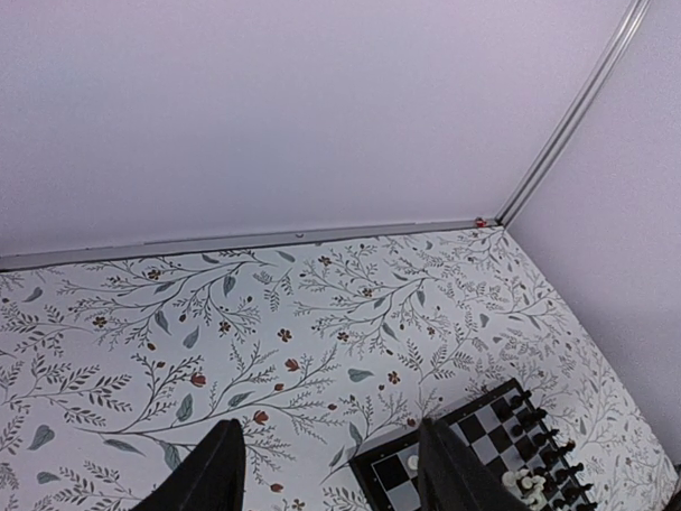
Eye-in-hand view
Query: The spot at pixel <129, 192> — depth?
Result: around 39.8 cm
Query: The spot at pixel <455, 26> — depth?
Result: around 41.9 cm
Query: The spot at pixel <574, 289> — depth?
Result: around 74.4 cm
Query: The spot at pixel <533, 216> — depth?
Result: around 82.1 cm
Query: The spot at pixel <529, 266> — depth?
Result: around 75.6 cm
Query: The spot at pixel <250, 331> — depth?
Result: around 42.4 cm
